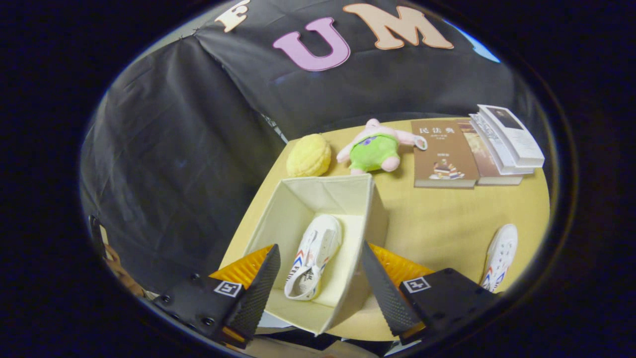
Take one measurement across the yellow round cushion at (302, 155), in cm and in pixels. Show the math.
Actual span ≈ 15.2 cm
Opposite edges: (287, 156), (331, 154)
Apparent span = √((331 − 287)² + (156 − 154)²) = 44 px
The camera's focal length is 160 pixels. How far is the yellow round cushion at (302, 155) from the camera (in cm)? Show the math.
Depth = focal length × actual span / apparent span = 160 × 15.2 / 44 = 55.3 cm
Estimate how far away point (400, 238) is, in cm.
30.4
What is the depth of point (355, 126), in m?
0.751
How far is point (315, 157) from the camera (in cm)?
49.9
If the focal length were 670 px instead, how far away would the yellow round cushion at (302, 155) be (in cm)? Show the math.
Depth = focal length × actual span / apparent span = 670 × 15.2 / 44 = 231.5 cm
